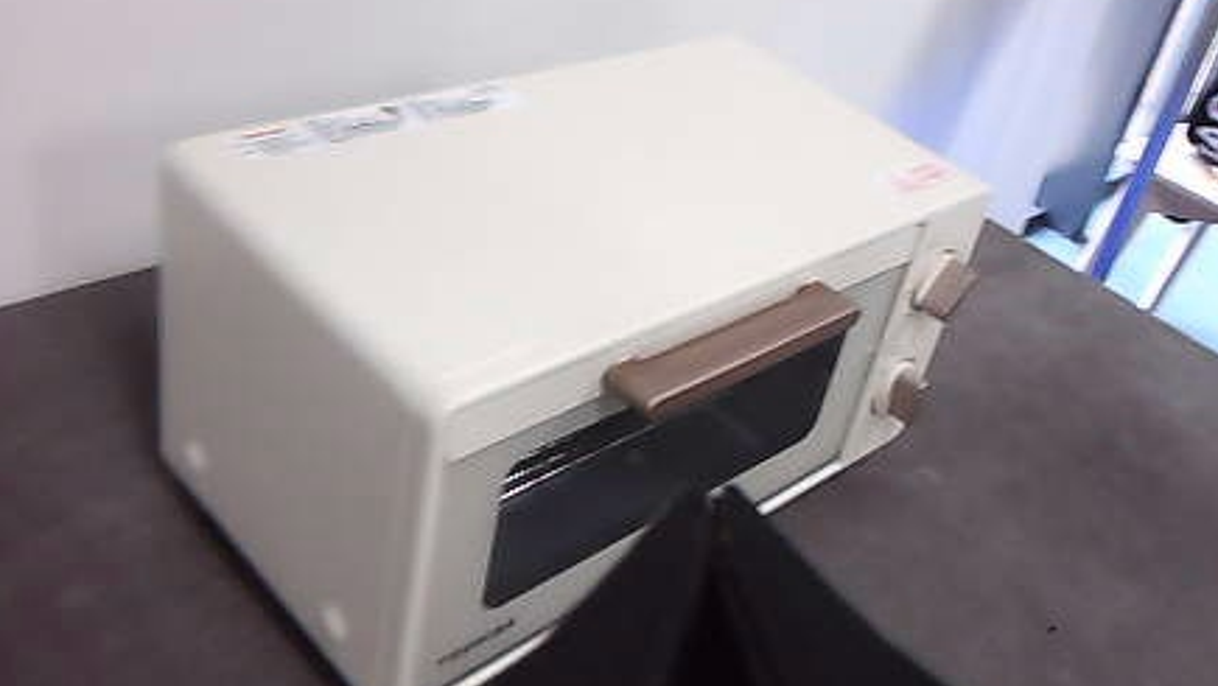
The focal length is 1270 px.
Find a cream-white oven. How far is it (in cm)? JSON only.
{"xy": [480, 320], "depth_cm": 48.4}
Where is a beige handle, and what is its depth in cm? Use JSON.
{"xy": [667, 382], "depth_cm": 50.1}
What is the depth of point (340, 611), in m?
0.54
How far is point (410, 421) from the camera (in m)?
0.45
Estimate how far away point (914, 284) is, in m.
0.67
